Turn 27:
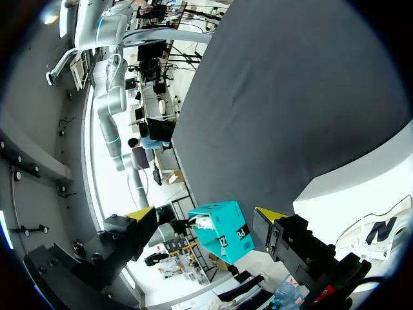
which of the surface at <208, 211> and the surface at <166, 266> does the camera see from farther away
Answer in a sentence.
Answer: Looking at the surface at <208, 211> and the surface at <166, 266>, the one further back is the surface at <166, 266>.
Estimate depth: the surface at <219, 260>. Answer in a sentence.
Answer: The distance from the camera to the surface at <219, 260> is 2.62 m.
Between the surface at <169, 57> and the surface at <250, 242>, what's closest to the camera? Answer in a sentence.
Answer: Between the surface at <169, 57> and the surface at <250, 242>, the lens is nearest to the surface at <250, 242>.
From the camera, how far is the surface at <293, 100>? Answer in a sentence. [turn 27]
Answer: The surface at <293, 100> sits 0.28 m from the camera.
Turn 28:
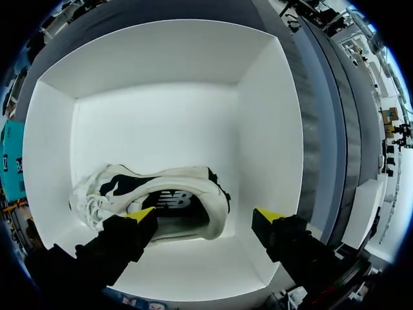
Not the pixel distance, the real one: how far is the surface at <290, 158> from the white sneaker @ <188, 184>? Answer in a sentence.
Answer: The surface at <290, 158> and the white sneaker @ <188, 184> sit about 0.11 m from each other.
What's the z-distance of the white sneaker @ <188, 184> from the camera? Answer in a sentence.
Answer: The distance between the lens and the white sneaker @ <188, 184> is 0.14 m.
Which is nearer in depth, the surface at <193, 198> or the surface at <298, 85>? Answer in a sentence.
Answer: Of the surface at <193, 198> and the surface at <298, 85>, the lower depth value goes to the surface at <193, 198>.
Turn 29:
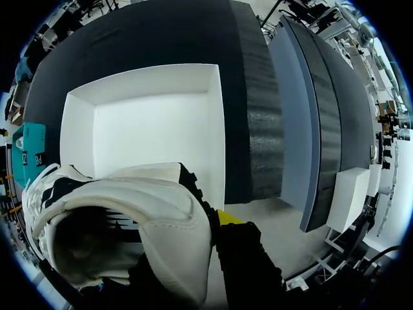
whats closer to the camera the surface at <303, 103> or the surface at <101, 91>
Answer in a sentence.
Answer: Between the surface at <303, 103> and the surface at <101, 91>, the one that comes first in depth is the surface at <101, 91>.
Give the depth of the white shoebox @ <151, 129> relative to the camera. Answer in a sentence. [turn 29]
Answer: The distance between the lens and the white shoebox @ <151, 129> is 0.34 m.
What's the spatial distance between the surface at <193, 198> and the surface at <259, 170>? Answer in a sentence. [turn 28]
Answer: Going straight from the surface at <193, 198> to the surface at <259, 170> covers 0.10 m.
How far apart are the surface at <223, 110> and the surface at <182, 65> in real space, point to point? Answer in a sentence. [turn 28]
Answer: A straight line from the surface at <223, 110> to the surface at <182, 65> would be 0.10 m long.
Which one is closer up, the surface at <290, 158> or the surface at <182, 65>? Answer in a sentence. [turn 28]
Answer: Comparing the surface at <290, 158> with the surface at <182, 65>, the nearer to the camera is the surface at <290, 158>.
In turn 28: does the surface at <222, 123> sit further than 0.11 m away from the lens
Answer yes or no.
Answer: Yes.
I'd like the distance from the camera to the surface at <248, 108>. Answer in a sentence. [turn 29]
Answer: The camera depth at the surface at <248, 108> is 0.37 m.
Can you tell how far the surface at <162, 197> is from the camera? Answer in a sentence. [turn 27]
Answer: The camera depth at the surface at <162, 197> is 3.18 m.
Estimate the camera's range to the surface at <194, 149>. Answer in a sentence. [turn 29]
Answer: As far as I can tell, the surface at <194, 149> is 0.36 m from the camera.
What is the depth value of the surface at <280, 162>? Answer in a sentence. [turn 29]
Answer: The camera depth at the surface at <280, 162> is 0.40 m.
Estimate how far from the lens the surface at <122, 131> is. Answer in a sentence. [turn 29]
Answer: The distance between the lens and the surface at <122, 131> is 0.33 m.
